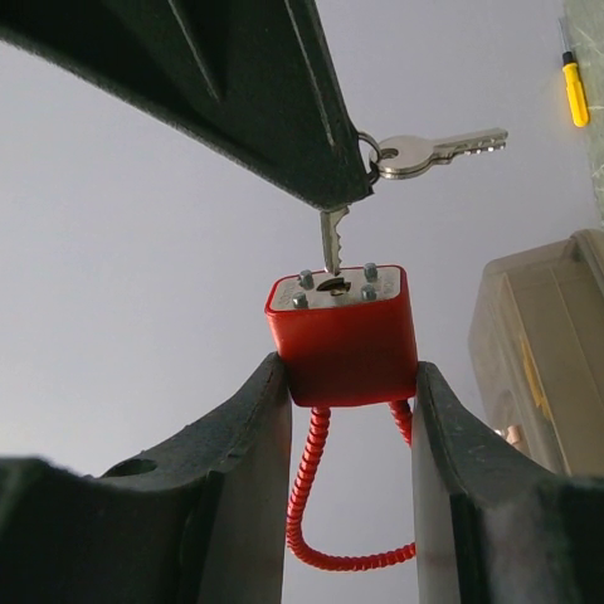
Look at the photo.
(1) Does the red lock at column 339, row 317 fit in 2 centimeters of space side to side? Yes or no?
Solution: No
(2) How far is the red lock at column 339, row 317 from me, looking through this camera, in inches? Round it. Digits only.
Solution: 5
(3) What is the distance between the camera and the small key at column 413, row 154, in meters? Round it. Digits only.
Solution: 0.13
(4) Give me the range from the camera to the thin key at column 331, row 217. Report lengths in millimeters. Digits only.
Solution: 129
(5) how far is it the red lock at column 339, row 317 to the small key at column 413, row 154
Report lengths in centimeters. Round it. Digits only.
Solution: 4
